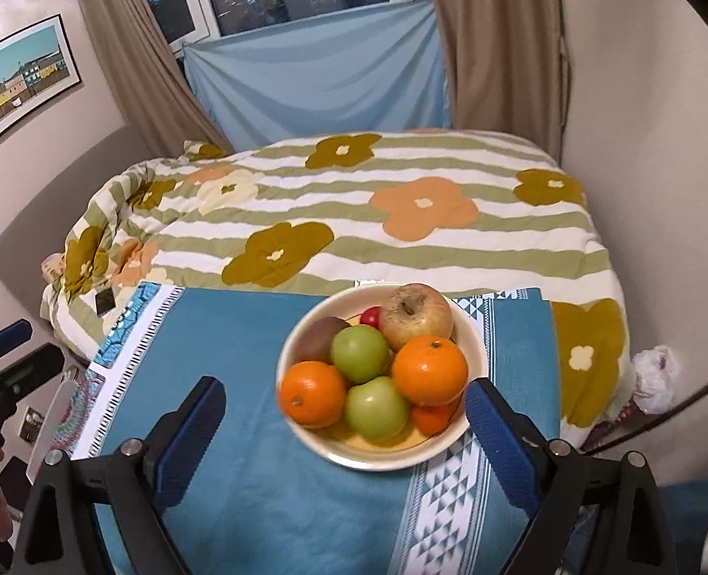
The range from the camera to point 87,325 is 70.8cm.
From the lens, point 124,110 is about 121.2cm away.
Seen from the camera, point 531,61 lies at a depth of 87.4cm.
